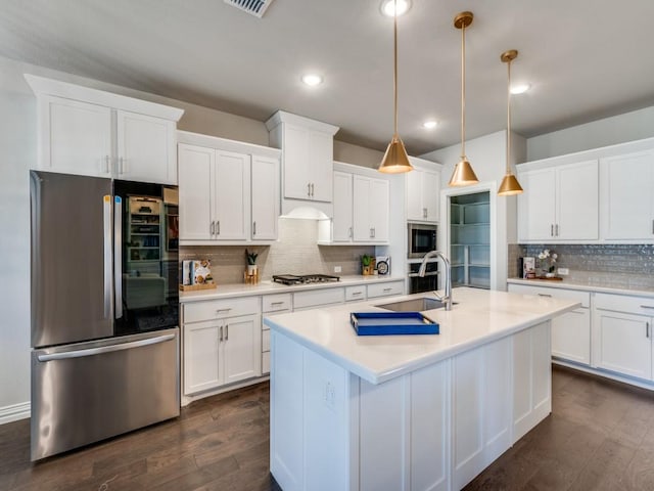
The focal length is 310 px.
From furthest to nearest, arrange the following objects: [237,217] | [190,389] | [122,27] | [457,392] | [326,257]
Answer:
[326,257] → [237,217] → [190,389] → [122,27] → [457,392]

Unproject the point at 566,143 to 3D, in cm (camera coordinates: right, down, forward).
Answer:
(300, -127, 392)

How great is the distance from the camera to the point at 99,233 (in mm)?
2158

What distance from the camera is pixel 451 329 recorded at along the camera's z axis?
168cm

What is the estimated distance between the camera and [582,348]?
11.0 ft

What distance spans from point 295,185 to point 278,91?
0.98m

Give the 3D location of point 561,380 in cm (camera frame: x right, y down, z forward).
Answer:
(241, 138, 323)

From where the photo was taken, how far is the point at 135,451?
212cm

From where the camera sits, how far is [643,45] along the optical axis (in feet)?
7.43

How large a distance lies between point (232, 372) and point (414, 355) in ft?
7.02

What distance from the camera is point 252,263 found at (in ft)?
11.5

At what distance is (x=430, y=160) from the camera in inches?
193

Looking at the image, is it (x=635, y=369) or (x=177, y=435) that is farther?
(x=635, y=369)

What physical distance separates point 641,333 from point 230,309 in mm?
3887

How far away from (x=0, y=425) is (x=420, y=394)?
123 inches

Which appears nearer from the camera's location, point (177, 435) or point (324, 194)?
point (177, 435)

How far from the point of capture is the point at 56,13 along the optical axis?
196cm

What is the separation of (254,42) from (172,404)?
2.79m

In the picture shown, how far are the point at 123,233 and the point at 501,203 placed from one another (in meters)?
4.07

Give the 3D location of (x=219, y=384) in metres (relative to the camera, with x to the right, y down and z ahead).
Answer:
(-0.97, 1.25, 2.83)

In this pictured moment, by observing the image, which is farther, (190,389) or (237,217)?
(237,217)

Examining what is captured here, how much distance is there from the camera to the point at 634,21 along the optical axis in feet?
6.62

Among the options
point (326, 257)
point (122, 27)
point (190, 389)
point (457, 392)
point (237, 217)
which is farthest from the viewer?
point (326, 257)
